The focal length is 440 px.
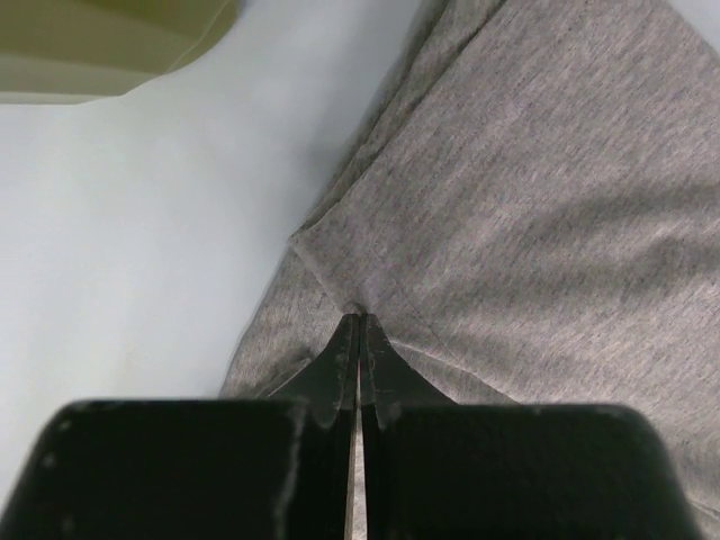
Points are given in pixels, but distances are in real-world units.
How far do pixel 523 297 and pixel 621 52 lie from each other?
86 millimetres

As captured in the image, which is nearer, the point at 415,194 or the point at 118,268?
the point at 415,194

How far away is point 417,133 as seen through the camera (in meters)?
0.15

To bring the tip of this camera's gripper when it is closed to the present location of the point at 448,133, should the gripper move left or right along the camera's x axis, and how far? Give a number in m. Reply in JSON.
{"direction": "right", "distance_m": 0.029}

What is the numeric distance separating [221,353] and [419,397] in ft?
0.45

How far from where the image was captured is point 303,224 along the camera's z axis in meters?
0.17

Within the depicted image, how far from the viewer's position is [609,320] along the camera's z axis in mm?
161

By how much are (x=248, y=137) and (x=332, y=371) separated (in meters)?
0.11

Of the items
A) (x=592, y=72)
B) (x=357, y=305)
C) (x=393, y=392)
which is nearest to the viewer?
(x=393, y=392)

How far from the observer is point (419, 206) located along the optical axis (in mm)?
156

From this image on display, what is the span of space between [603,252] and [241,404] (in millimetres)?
156

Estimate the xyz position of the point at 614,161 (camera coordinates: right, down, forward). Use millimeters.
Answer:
(85, -39, 148)

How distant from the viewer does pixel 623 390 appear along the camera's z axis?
0.558ft

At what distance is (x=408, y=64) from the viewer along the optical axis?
145mm

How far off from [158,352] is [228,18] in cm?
14.3

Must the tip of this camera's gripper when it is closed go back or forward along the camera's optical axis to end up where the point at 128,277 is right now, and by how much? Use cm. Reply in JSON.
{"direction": "forward", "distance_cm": 3.8}

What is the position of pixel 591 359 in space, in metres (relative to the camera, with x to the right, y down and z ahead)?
(0.086, 0.033, 0.165)

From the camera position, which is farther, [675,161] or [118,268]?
[118,268]

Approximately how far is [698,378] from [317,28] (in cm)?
19.4

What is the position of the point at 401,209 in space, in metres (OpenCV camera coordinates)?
(0.012, -0.023, 0.157)

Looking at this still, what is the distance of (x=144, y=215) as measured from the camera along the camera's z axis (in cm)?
17.7

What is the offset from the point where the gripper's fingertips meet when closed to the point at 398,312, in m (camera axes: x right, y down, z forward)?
(0.014, -0.003, 0.016)

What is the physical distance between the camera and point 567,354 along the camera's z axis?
164 millimetres

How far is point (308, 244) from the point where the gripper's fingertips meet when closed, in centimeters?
3.9

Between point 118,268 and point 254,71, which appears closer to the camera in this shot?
point 254,71

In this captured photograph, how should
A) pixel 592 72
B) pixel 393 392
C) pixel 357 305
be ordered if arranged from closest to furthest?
pixel 393 392 < pixel 592 72 < pixel 357 305

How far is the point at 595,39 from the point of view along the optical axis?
0.13m
